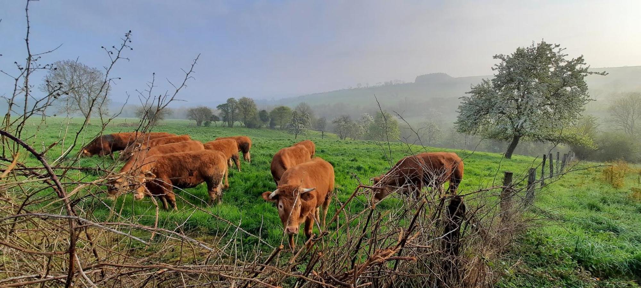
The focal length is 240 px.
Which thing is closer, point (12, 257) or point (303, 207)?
point (12, 257)

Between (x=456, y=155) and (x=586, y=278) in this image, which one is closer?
(x=586, y=278)

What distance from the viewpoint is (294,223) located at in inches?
163

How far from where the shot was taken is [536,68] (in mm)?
21531

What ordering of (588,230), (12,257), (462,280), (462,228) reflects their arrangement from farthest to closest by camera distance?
(588,230), (462,228), (462,280), (12,257)

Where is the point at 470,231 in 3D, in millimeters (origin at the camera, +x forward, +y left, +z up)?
(2818, -1769, -1035)

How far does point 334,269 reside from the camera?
6.15 feet

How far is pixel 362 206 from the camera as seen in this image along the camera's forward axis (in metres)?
6.32

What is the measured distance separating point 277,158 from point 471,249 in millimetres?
6397

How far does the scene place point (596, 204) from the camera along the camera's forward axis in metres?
7.51

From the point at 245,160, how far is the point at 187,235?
8334mm

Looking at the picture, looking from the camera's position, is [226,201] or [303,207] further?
[226,201]

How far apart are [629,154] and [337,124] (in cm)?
4773

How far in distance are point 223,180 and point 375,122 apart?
55.8 m

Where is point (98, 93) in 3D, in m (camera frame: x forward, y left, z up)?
(2.08, 1.93, 0.44)

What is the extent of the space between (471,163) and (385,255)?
1578 cm

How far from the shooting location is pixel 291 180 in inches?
200

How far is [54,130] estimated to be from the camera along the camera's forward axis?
2242cm

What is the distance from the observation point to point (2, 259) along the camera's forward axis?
1.87 metres

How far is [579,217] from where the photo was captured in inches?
245

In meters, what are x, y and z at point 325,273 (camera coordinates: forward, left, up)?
(1.73, -0.04, -0.94)

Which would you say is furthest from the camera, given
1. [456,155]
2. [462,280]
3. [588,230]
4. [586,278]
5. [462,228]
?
[456,155]

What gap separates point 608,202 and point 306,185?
403 inches
